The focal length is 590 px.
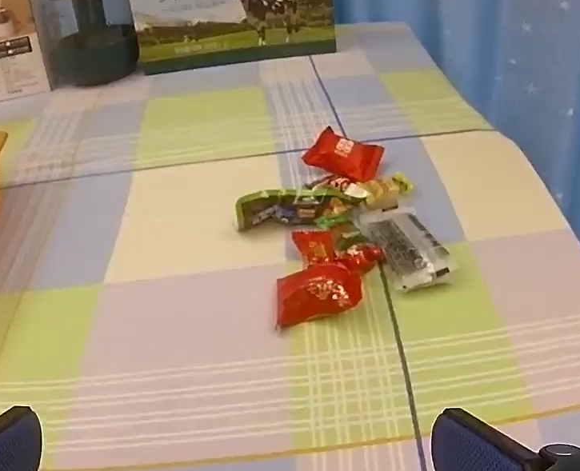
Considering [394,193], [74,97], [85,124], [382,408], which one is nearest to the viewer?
[382,408]

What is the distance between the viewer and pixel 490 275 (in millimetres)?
444

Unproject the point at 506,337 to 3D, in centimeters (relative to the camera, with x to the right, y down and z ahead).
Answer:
(15.1, 6.8, 39.2)

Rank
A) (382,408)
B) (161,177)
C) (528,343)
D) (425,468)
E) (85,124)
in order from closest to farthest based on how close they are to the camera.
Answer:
(425,468) < (382,408) < (528,343) < (161,177) < (85,124)

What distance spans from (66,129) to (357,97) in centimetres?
35.6

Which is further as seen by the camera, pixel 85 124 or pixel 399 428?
pixel 85 124

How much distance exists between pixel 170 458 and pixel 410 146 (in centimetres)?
39.9

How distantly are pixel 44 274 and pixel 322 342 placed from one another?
9.71 inches

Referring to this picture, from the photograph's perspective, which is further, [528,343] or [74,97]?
[74,97]

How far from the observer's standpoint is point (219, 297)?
17.53 inches

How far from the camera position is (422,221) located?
505 mm

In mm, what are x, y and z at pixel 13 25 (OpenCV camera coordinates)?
(-382, -303, 746)

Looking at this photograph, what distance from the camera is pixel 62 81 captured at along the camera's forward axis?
835 mm

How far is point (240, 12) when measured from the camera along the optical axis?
0.779m

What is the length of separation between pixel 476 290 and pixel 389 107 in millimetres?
307

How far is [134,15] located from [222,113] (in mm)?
220

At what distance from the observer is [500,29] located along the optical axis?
0.947 meters

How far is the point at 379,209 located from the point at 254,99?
0.282 meters

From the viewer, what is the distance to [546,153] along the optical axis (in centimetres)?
104.0

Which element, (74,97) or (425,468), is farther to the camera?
(74,97)

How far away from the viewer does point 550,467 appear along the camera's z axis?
8.3cm

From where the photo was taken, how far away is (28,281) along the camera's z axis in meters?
0.476

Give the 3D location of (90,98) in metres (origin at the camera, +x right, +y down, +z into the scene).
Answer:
(-0.267, -0.189, 0.772)
